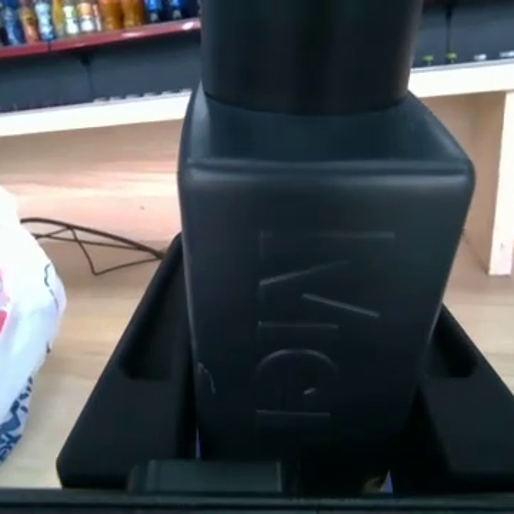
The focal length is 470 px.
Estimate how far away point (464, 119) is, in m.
0.407
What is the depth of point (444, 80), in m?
0.340
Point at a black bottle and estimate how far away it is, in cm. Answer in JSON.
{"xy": [327, 180], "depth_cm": 5.4}
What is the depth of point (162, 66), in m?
1.774
